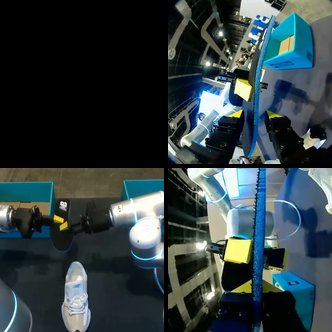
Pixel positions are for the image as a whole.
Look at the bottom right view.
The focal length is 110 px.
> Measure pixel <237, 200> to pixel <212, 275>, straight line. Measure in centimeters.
around 623.1 cm
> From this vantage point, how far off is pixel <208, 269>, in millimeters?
around 6949 mm
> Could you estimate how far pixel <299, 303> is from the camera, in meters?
around 0.431 m
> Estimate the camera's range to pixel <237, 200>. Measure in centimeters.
around 212.7 cm
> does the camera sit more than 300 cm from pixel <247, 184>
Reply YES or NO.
NO
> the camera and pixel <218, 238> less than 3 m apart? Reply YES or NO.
YES
